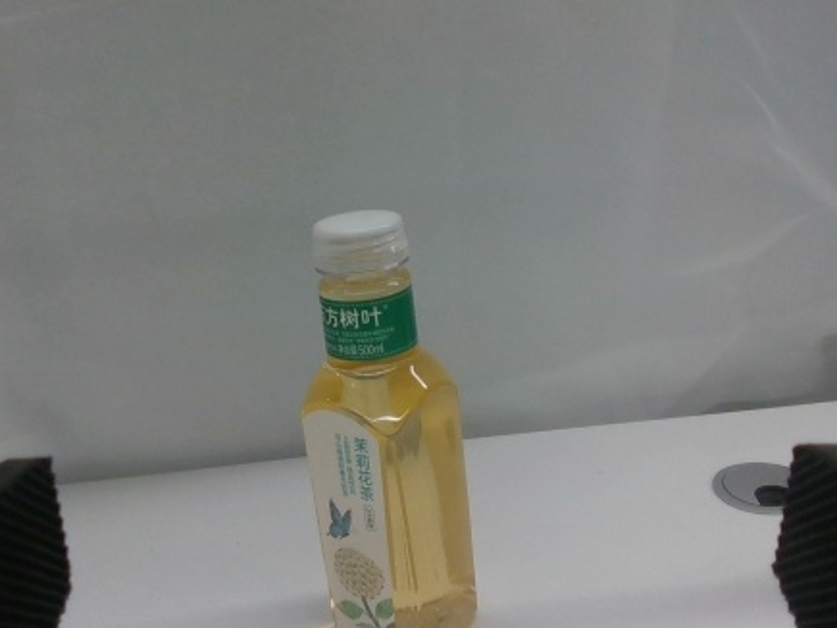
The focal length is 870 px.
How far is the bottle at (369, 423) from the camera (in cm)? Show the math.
True size ≈ 6.8 cm
Edges: (305, 430), (458, 414)
Apparent size = √((458 − 305)² + (430 − 414)²) = 154 px
Depth = focal length × true size ÷ apparent size = 870 × 6.8 ÷ 154 = 38.4 cm
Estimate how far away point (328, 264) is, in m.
0.350
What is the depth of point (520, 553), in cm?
46.9
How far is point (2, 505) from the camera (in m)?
0.103
